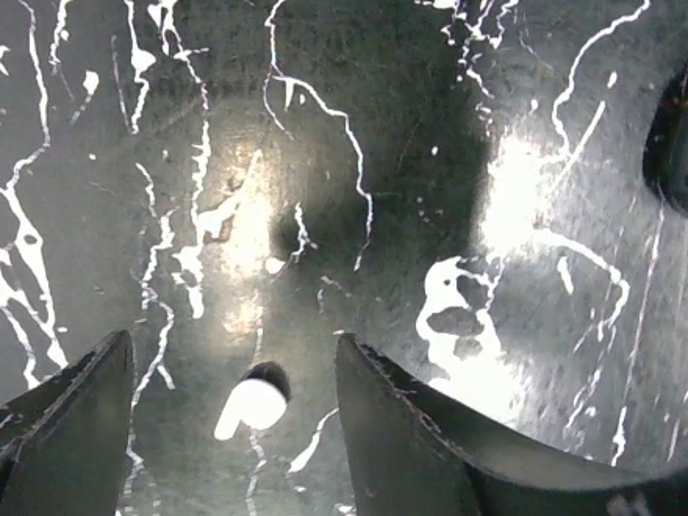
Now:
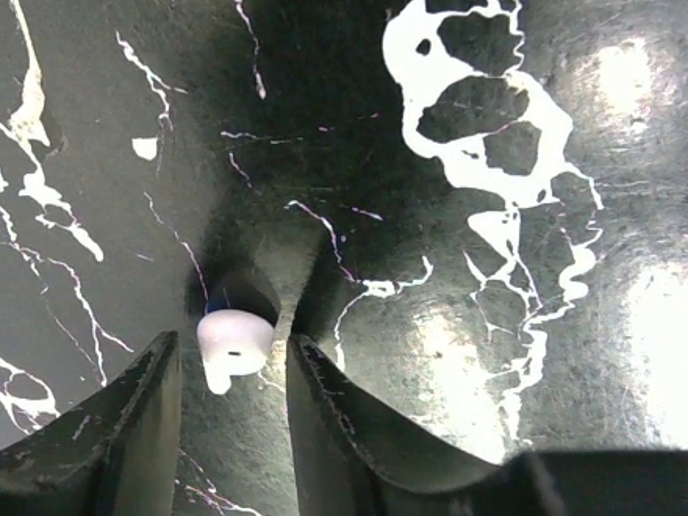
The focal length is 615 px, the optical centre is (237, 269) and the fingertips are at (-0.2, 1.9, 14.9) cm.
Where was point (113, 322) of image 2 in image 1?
[173, 362]
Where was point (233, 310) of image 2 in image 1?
[265, 382]
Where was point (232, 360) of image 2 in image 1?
[245, 416]
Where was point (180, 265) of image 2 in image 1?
[247, 341]
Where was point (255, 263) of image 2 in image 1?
[295, 359]
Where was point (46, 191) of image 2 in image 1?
[193, 261]
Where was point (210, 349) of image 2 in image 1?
[233, 405]
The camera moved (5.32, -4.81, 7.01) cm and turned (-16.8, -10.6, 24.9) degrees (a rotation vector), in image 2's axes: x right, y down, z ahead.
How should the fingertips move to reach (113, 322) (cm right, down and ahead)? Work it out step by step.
Same point in image 1: (173, 362)
Lens distortion: small
With the camera's turn undone = (173, 362) rotated by (16.8, 10.6, -24.9) degrees = (290, 179)
Shift in x = 290 - 113 = 177 px
Pixels from centre = 290 - 237 = 53 px
Depth = (focal length * move right - pixels from centre * move ahead) / shift = (615 * 5.32 - 53 * 7.01) / 177 = (3271.8 - 371.53) / 177 = 2900.27 / 177 = 16.4 cm
Right of the camera = (x - centre x) * depth / focal length = (113 - 237) * 16.4 / 615 = -3.3 cm
Down from the camera = (y - centre y) * depth / focal length = (322 - 269) * 16.4 / 615 = 1.4 cm
From the fingertips = (right, down, depth) - fingertips = (-3.3, 1.4, 16.4) - (-0.2, 1.9, 14.9) = (-3.1, -0.5, 1.5) cm
Is that point where the fingertips would close? maybe
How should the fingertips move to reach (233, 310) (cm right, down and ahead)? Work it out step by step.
Same point in image 1: (265, 382)
Lens distortion: small
With the camera's turn undone = (265, 382) rotated by (16.8, 10.6, -24.9) degrees = (385, 158)
Shift in x = 385 - 233 = 152 px
Pixels from centre = 385 - 237 = 148 px
Depth = (focal length * move right - pixels from centre * move ahead) / shift = (615 * 5.32 - 148 * 7.01) / 152 = (3271.8 - 1037.48) / 152 = 2234.32 / 152 = 14.7 cm
Right of the camera = (x - centre x) * depth / focal length = (233 - 237) * 14.7 / 615 = -0.1 cm
Down from the camera = (y - centre y) * depth / focal length = (310 - 269) * 14.7 / 615 = 1.0 cm
From the fingertips = (right, down, depth) - fingertips = (-0.1, 1.0, 14.7) - (-0.2, 1.9, 14.9) = (0.1, -0.9, -0.2) cm
Is that point where the fingertips would close? maybe
